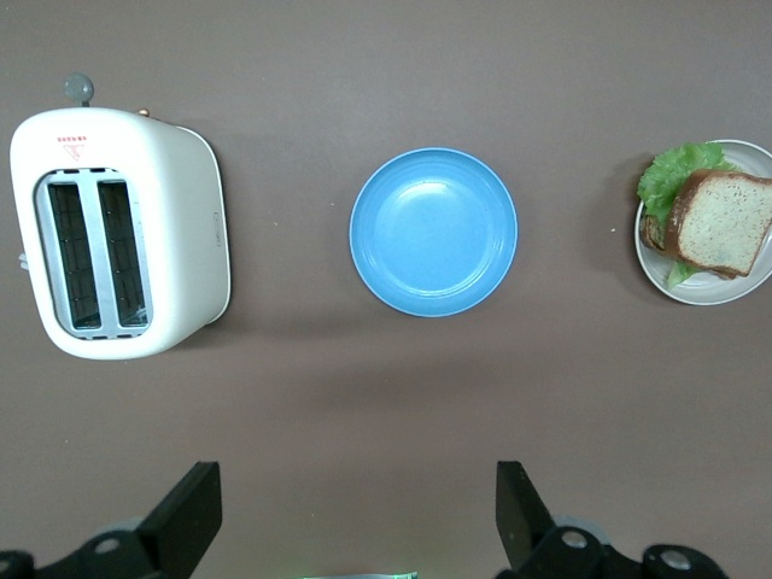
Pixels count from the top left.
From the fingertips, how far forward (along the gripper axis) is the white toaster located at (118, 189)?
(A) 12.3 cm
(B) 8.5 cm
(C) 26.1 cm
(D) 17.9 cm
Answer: (C)
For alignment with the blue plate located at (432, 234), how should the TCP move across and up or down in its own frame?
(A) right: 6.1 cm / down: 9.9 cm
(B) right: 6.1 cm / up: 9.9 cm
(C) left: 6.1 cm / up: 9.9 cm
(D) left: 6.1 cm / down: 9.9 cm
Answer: (B)
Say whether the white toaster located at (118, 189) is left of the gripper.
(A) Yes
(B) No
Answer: (A)
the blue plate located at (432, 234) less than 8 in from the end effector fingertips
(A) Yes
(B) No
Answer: (B)
